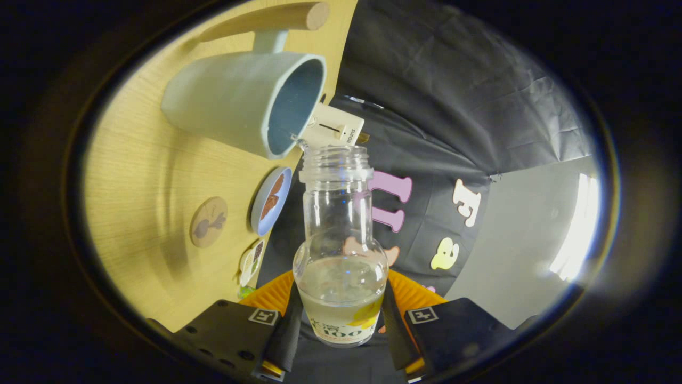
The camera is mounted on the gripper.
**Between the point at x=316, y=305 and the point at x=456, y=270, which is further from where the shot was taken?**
From the camera's viewpoint, the farther of the point at x=456, y=270 and the point at x=316, y=305 is the point at x=456, y=270.

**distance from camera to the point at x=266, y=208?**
The point at x=266, y=208 lies at roughly 43.1 centimetres from the camera.

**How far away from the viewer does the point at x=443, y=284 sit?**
From the lens, the point at x=443, y=284 is about 99.7 centimetres away.

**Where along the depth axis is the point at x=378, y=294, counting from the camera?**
The photo places the point at x=378, y=294 at a depth of 9.1 centimetres.

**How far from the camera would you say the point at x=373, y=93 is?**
The distance from the camera to the point at x=373, y=93 is 82.4 centimetres.

